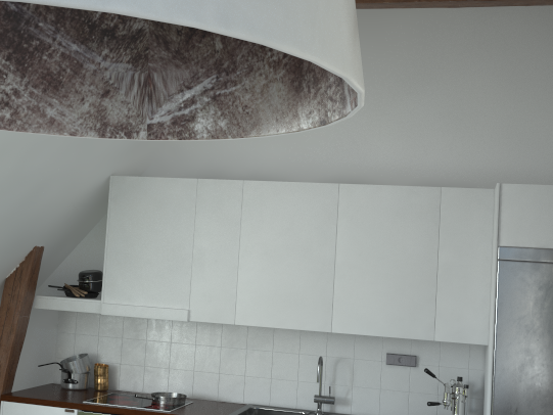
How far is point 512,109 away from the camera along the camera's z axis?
5887mm

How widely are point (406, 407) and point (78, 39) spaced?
16.1 ft

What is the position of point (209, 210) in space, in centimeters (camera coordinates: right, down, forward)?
(-43, 2, 573)

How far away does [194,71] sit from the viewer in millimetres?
1289

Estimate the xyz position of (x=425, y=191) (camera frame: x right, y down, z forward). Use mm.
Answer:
(879, -94, 5484)

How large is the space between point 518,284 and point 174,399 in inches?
87.1

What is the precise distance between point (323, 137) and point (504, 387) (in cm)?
202

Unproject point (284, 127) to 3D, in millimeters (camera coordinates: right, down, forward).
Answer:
(10, -105, 1194)

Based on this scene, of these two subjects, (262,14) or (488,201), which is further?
(488,201)

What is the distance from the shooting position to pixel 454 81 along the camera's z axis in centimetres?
597

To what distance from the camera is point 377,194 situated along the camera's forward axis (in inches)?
218

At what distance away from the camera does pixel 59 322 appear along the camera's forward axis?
6343mm

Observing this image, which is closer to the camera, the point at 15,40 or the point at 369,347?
the point at 15,40

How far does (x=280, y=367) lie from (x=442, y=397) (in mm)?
1037

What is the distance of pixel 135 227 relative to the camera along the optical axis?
581 cm

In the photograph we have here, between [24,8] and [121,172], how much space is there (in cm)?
475

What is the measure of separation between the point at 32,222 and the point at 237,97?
14.6 ft

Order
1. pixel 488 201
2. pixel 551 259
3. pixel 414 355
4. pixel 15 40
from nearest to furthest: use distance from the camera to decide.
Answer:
pixel 15 40
pixel 551 259
pixel 488 201
pixel 414 355

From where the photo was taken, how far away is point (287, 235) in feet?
18.4

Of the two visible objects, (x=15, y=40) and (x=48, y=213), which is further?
(x=48, y=213)

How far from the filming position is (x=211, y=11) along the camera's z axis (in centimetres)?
71

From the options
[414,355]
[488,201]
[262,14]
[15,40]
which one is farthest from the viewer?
[414,355]

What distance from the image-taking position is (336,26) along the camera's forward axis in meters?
0.84
